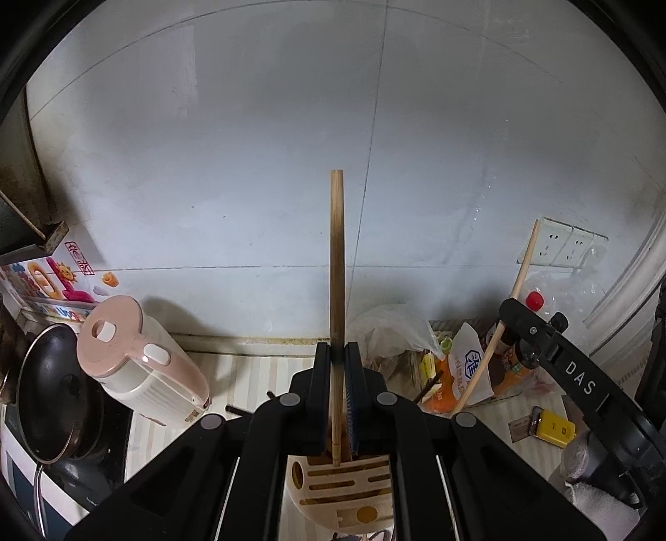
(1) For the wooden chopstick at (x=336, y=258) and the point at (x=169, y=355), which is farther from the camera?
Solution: The point at (x=169, y=355).
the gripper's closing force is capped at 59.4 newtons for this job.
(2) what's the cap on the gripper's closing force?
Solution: it's capped at 59.4 newtons.
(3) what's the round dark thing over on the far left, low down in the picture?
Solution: it's a black frying pan or wok sitting on the stove.
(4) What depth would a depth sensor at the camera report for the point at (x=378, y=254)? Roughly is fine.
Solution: 12 inches or so.
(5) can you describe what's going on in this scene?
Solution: a black gripper is over a kitchen counter, with a wooden stick standing upright between its fingers. there's a pink and white kettle and a stove on the left, and bottles, plastic bags and another stick on the right. behind it all is a pale tiled wall with power outlets.
